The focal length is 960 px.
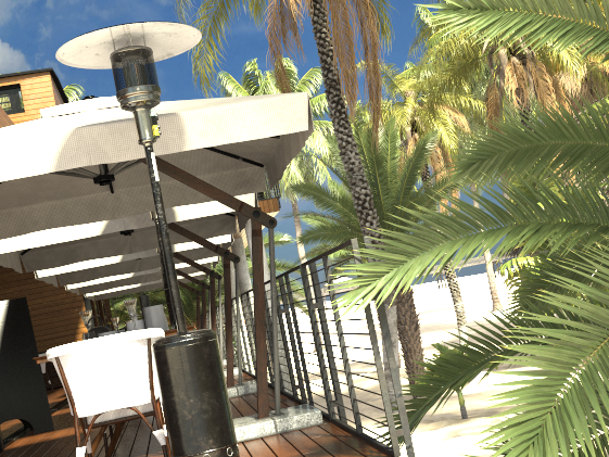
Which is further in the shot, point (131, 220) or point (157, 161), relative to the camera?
point (131, 220)

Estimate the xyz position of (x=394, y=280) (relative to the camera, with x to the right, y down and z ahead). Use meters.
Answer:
(0.39, 0.23, 4.18)

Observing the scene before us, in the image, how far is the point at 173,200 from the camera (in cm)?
746

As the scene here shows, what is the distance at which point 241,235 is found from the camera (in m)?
27.4

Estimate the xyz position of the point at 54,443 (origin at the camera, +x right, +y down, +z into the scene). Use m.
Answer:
(-2.13, 1.83, 8.34)

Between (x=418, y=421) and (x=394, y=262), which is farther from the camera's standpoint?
(x=418, y=421)

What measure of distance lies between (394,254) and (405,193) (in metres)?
16.7

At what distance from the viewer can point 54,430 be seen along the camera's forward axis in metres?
9.74

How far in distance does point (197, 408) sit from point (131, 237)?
21.5 ft

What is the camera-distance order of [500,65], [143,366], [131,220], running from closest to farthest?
1. [143,366]
2. [131,220]
3. [500,65]

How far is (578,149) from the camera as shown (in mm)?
5124

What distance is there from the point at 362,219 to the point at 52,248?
9985 mm

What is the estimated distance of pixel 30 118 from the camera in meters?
21.9

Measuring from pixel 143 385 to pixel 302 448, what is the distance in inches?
35.3

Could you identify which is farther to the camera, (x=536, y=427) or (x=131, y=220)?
(x=131, y=220)

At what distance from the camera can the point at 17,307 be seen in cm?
1020

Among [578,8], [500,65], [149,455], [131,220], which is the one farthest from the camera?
[500,65]

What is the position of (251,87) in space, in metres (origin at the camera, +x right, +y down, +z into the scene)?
(-2.90, -7.72, 52.55)

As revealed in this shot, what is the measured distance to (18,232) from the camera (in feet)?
23.9

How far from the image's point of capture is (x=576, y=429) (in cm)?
263

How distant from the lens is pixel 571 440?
2606 mm

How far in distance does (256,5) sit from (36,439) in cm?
1587

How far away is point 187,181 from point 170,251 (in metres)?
1.75
